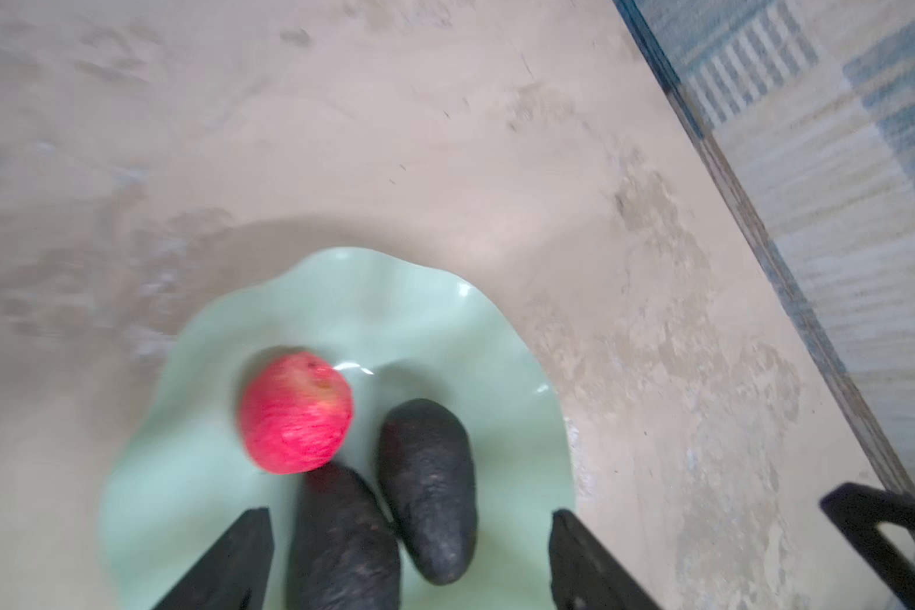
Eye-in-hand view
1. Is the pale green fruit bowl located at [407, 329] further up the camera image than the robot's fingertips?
Yes.
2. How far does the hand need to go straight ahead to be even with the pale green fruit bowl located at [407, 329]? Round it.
Around 6 in forward.
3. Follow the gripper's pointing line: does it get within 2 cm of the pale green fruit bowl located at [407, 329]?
no
